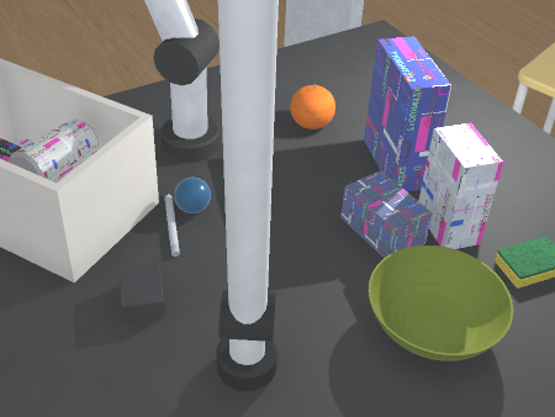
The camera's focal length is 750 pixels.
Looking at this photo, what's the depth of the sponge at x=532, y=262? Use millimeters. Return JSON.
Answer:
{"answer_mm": 1109}
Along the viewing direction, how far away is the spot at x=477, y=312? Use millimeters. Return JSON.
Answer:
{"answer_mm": 1047}
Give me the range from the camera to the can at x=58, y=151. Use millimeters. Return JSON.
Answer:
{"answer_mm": 1073}
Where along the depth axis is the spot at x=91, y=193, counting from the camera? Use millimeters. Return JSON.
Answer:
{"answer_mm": 1037}
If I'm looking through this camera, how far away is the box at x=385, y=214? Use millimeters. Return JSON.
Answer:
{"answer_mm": 1113}
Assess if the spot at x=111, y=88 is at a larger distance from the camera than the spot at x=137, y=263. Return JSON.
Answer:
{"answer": true}
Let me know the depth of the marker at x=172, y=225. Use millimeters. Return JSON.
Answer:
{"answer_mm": 1159}
